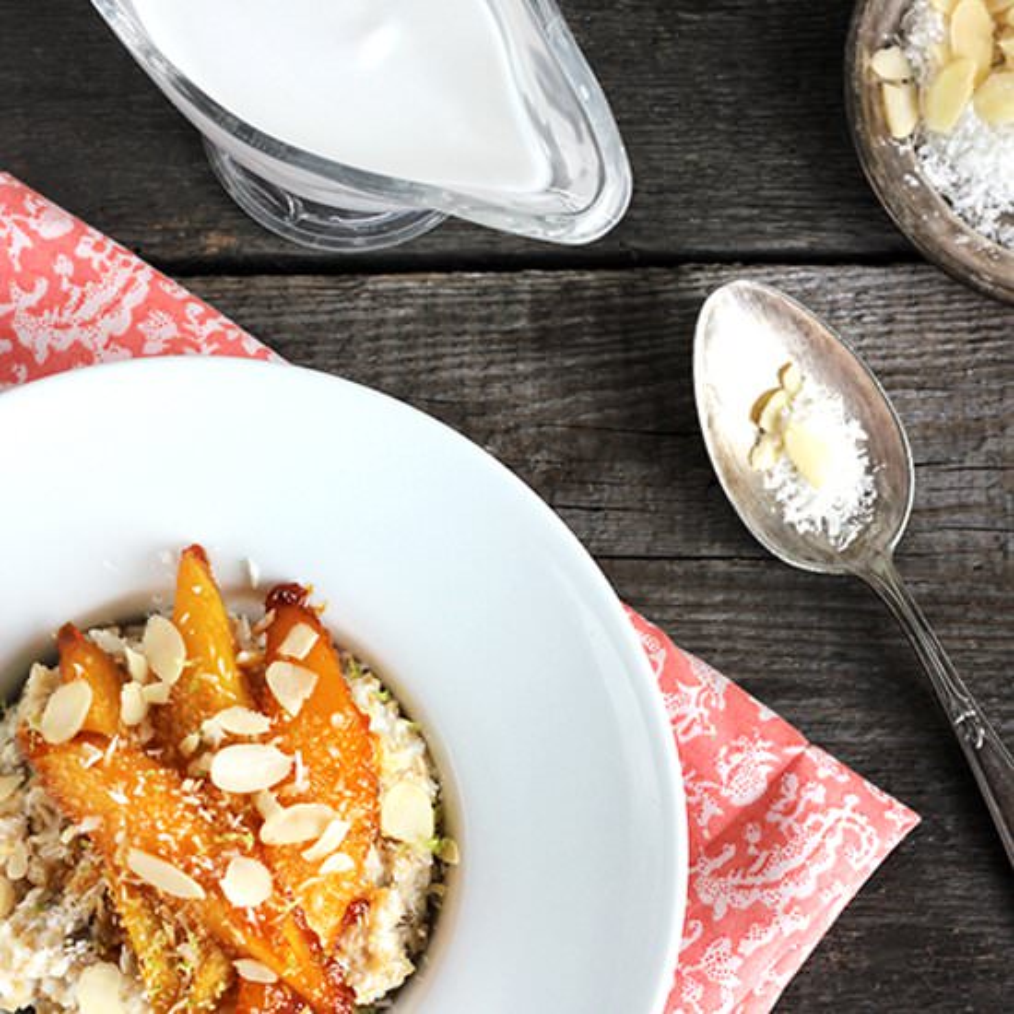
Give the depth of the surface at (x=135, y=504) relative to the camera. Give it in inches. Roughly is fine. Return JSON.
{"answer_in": 20}
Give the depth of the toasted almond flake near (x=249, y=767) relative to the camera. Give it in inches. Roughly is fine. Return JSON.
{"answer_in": 19}
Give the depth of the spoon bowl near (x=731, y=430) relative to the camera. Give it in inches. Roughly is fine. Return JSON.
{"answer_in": 22}
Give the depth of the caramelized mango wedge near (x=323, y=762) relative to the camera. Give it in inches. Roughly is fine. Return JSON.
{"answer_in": 20}
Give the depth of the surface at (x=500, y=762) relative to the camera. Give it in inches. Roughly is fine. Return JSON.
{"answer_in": 20}
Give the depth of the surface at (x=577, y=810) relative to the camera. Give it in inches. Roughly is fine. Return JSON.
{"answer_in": 20}
